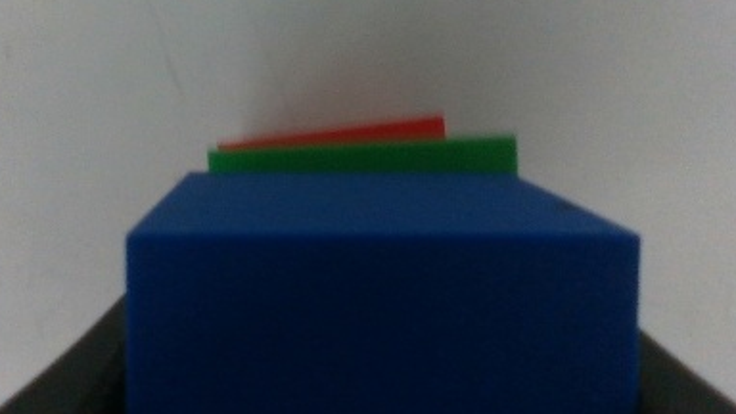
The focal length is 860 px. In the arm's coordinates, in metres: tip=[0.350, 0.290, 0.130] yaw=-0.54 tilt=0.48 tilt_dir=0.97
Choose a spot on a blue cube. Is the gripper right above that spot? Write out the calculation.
Blue cube: pixel (380, 326)
Where the gripper would land: (349, 372)
Gap right in the image ≈ 0.003 m
Gap up in the image ≈ 0.007 m
Image right, in the arm's axes = (cos(yaw), sin(yaw)) = (cos(-0.54), sin(-0.54)) = (0.858, -0.514)
Image up, in the arm's axes = (-sin(yaw), cos(yaw)) = (0.514, 0.858)
Move = gap right × image right + gap up × image up = 0.003 × (0.858, -0.514) + 0.007 × (0.514, 0.858) = (0.006, 0.004) m
Target = tip + move = (0.350, 0.290) + (0.006, 0.004) = (0.356, 0.294) m
Length of the move = √(0.006² + 0.004²) = 0.007 m
Lined up (within 0.02 m)? 0.007 < 0.02, so yes
